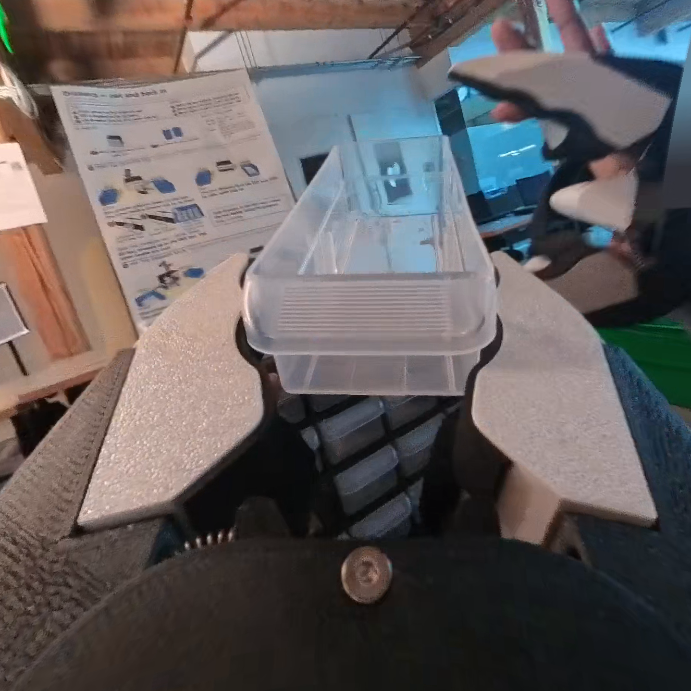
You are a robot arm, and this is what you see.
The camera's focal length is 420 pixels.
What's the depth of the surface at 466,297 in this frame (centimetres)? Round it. 8 cm
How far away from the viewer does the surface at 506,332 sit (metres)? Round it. 0.09 m
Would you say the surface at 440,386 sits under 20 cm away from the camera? Yes
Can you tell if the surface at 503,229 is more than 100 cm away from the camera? Yes
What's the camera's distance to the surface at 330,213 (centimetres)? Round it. 16 cm
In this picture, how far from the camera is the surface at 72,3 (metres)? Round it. 3.21 m
